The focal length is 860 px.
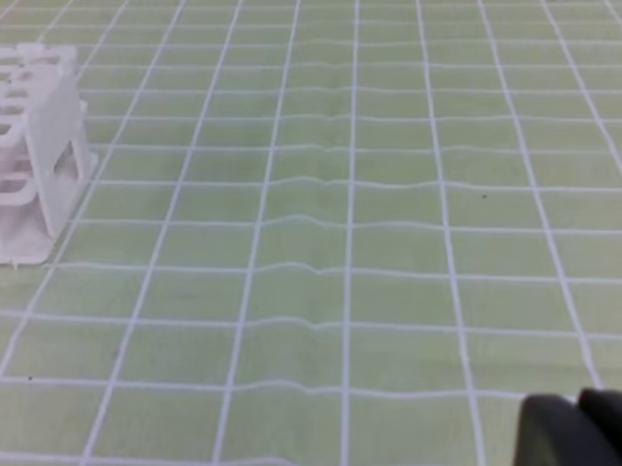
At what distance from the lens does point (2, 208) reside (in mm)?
386

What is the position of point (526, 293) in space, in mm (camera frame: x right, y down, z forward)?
(92, 26, 378)

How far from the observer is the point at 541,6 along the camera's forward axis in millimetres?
681

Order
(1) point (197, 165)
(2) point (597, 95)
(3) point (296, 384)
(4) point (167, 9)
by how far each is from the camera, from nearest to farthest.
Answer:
(3) point (296, 384) < (1) point (197, 165) < (2) point (597, 95) < (4) point (167, 9)

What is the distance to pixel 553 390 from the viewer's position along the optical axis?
32.9 centimetres

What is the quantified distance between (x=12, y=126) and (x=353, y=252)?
16.3cm

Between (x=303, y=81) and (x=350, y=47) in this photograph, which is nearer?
(x=303, y=81)

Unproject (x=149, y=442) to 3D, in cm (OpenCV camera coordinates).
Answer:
(-5.8, 7.5, 30.2)

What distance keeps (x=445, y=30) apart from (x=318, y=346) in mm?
363

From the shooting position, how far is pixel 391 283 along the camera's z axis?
0.383 metres

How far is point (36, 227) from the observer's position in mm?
397

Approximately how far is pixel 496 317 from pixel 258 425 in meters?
0.115

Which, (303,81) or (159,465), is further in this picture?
(303,81)

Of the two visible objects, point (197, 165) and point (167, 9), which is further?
point (167, 9)

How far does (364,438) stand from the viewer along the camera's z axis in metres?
0.306

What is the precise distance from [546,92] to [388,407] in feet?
0.984

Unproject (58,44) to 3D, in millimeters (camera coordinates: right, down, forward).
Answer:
(-183, -137, 623)

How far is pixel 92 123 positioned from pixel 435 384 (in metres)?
0.286

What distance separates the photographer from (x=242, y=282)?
1.257ft

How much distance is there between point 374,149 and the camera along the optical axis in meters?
0.489

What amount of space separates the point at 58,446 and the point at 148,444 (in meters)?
0.032

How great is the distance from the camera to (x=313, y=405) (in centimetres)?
31.8

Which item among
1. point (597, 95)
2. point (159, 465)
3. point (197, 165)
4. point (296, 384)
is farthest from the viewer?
point (597, 95)
